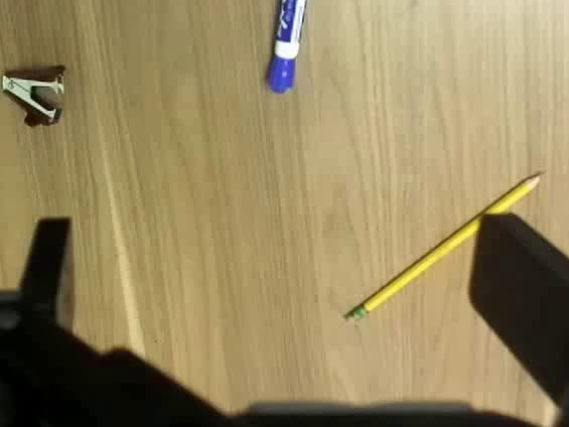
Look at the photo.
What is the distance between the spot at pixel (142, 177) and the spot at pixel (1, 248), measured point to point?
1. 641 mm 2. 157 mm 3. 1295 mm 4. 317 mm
2. 157 mm
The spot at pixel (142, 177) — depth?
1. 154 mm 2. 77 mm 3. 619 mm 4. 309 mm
3. 619 mm
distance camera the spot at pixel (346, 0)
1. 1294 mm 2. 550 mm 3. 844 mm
2. 550 mm
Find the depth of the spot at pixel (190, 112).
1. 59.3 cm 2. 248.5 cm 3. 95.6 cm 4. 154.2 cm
1. 59.3 cm
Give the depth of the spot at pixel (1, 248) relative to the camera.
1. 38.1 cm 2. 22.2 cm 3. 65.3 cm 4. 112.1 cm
3. 65.3 cm
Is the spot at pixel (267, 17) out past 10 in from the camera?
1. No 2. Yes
2. Yes
